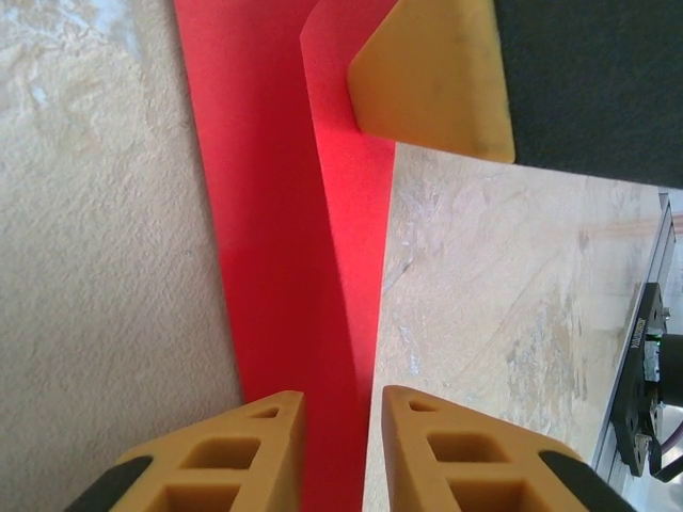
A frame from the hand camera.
Depth to pixel (x=518, y=319), please. I need it in m.
=> 0.207
Which one's further back, pixel (x=545, y=356) or pixel (x=289, y=299)?
=> pixel (x=545, y=356)
How far away from the viewer does pixel (x=557, y=378) sit, in m?
=> 0.242
closest to cam between pixel (x=544, y=395) and pixel (x=394, y=350)?
=> pixel (x=394, y=350)
How far from the camera would you say pixel (x=78, y=368) is, in m?
=> 0.075
